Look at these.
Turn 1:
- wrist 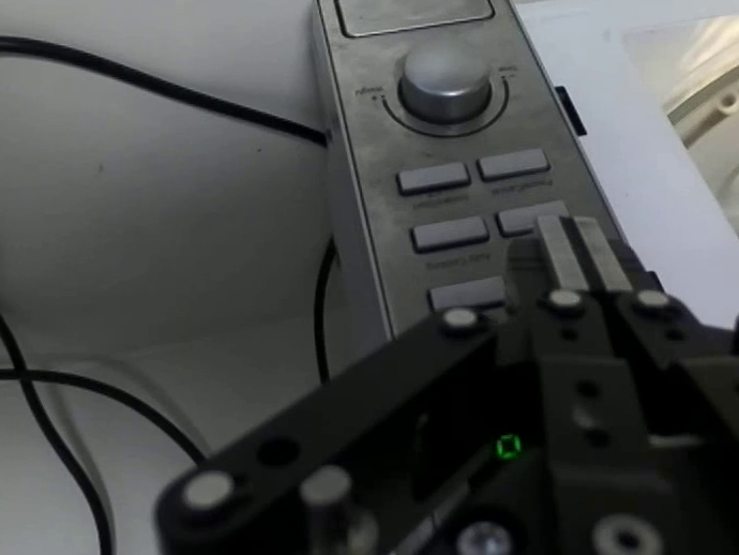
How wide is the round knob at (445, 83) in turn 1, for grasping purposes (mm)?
Somewhere near 32 millimetres.
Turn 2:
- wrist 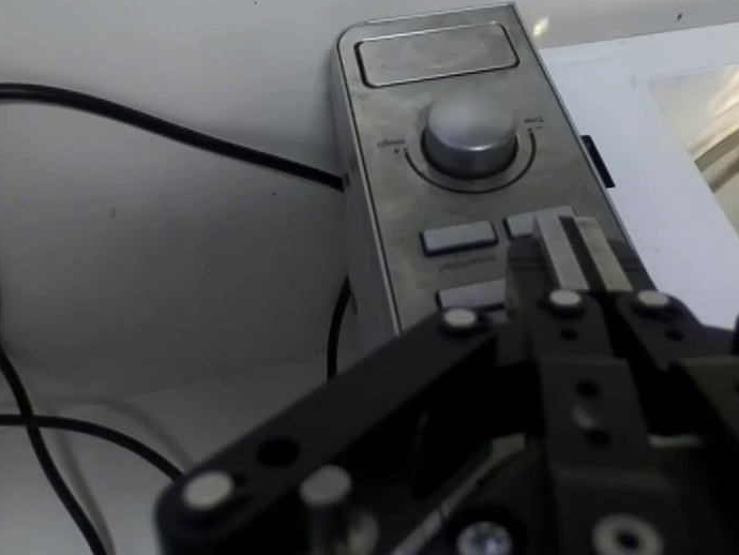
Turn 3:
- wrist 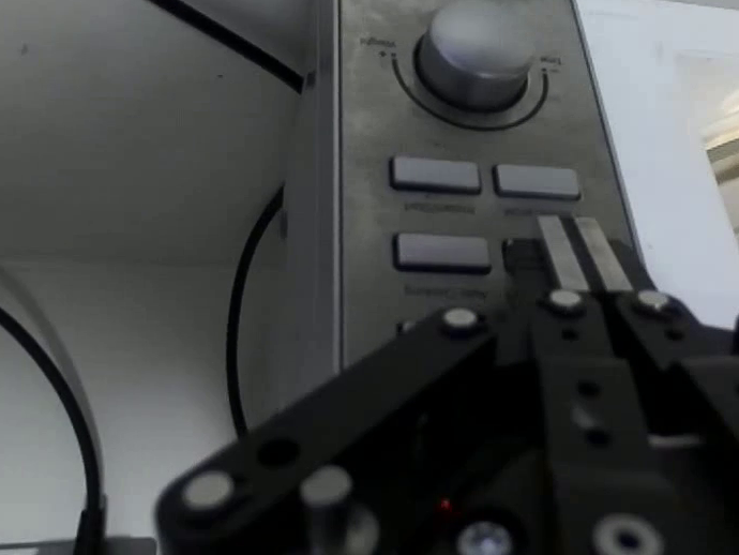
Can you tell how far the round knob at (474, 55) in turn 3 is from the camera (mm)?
Roughly 196 millimetres.
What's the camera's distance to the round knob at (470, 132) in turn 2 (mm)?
Estimated at 242 millimetres.
